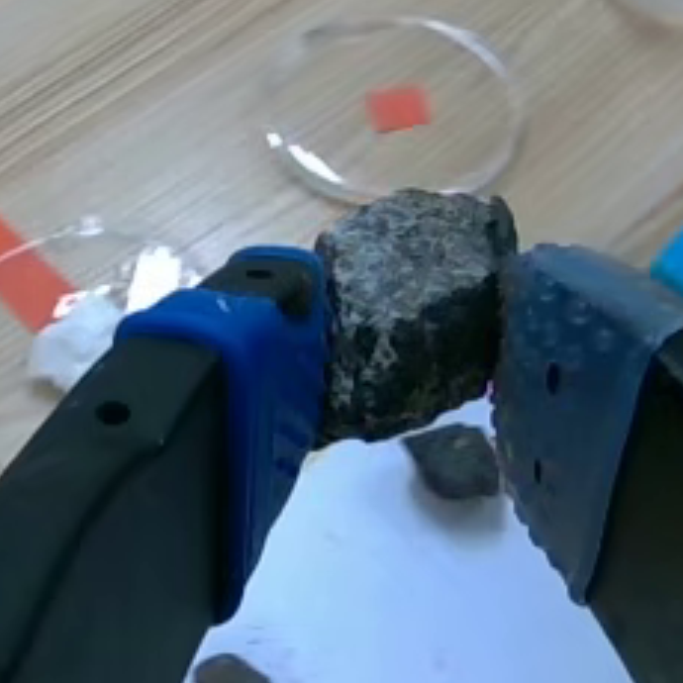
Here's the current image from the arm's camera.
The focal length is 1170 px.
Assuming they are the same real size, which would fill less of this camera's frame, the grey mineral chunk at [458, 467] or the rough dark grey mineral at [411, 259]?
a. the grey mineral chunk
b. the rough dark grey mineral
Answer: a
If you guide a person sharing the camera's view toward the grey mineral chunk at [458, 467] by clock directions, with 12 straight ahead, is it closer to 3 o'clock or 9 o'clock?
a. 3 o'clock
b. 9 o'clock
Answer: a
